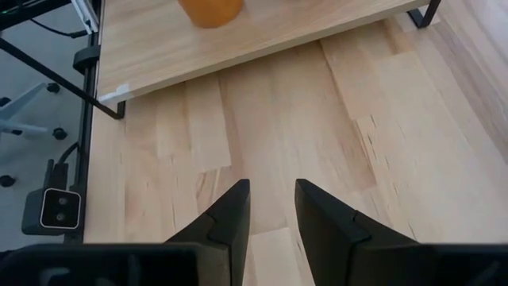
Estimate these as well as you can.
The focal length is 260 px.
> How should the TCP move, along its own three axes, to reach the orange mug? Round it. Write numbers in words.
left by six centimetres; up by nine centimetres; forward by twenty-three centimetres
